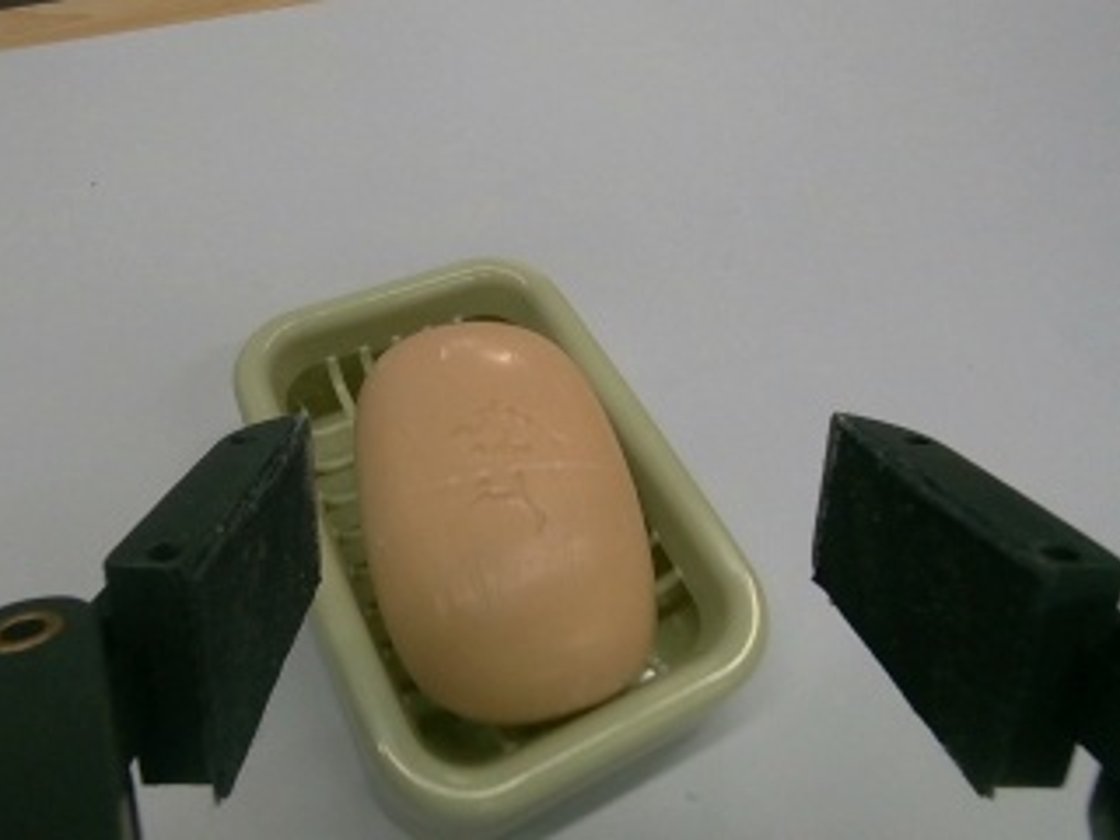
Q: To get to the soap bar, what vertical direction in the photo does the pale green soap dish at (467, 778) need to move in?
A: Up.
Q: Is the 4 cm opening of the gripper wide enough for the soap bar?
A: No.
